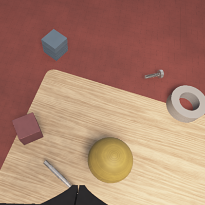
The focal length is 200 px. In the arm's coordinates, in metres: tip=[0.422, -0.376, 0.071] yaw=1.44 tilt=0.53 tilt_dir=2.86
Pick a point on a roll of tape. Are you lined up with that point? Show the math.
Roll of tape: at (192, 97)
Going straight down, the gripper lands at: (76, 192)
Offset right in the image ~ 0.179 m
Offset up in the image ~ 0.149 m
Image right, in the arm's axes = (cos(yaw), sin(yaw)) = (cos(1.44), sin(1.44)) = (0.130, 0.991)
Image up, in the arm's axes = (-sin(yaw), cos(yaw)) = (-0.991, 0.130)
Move = offset right * image right + offset up * image up = 0.179 * (0.130, 0.991) + 0.149 * (-0.991, 0.130) = (-0.124, 0.197) m
Goal = tip + move = (0.422, -0.376) + (-0.124, 0.197) = (0.298, -0.179) m
Distance to move = sqrt((-0.124)**2 + 0.197**2) = 0.233 m
Lined up (within 0.02 m)? 0.233 >= 0.02, so no
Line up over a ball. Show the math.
Ball: at (110, 159)
Going straight down, the gripper lands at: (76, 192)
Offset right in the image ~ 0.037 m
Offset up in the image ~ 0.035 m
Image right, in the arm's axes = (cos(yaw), sin(yaw)) = (cos(1.44), sin(1.44)) = (0.130, 0.991)
Image up, in the arm's axes = (-sin(yaw), cos(yaw)) = (-0.991, 0.130)
Move = offset right * image right + offset up * image up = 0.037 * (0.130, 0.991) + 0.035 * (-0.991, 0.130) = (-0.030, 0.041) m
Goal = tip + move = (0.422, -0.376) + (-0.030, 0.041) = (0.392, -0.335) m
Distance to move = sqrt((-0.030)**2 + 0.041**2) = 0.051 m
Lined up already (within 0.02 m)? 0.051 >= 0.02, so no
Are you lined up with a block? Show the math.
Block: at (27, 128)
Going straight down, the gripper lands at: (76, 192)
Offset right in the image ~ -0.070 m
Offset up in the image ~ 0.078 m
Image right, in the arm's axes = (cos(yaw), sin(yaw)) = (cos(1.44), sin(1.44)) = (0.130, 0.991)
Image up, in the arm's axes = (-sin(yaw), cos(yaw)) = (-0.991, 0.130)
Move = offset right * image right + offset up * image up = -0.070 * (0.130, 0.991) + 0.078 * (-0.991, 0.130) = (-0.086, -0.059) m
Goal = tip + move = (0.422, -0.376) + (-0.086, -0.059) = (0.336, -0.435) m
Distance to move = sqrt((-0.086)**2 + (-0.059)**2) = 0.104 m
Lined up (within 0.02 m)? 0.104 >= 0.02, so no
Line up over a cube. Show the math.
Cube: at (54, 44)
Going straight down, the gripper lands at: (76, 192)
Offset right in the image ~ -0.045 m
Offset up in the image ~ 0.223 m
Image right, in the arm's axes = (cos(yaw), sin(yaw)) = (cos(1.44), sin(1.44)) = (0.130, 0.991)
Image up, in the arm's axes = (-sin(yaw), cos(yaw)) = (-0.991, 0.130)
Move = offset right * image right + offset up * image up = -0.045 * (0.130, 0.991) + 0.223 * (-0.991, 0.130) = (-0.227, -0.016) m
Goal = tip + move = (0.422, -0.376) + (-0.227, -0.016) = (0.195, -0.392) m
Distance to move = sqrt((-0.227)**2 + (-0.016)**2) = 0.228 m
Lined up already (within 0.02 m)? 0.228 >= 0.02, so no
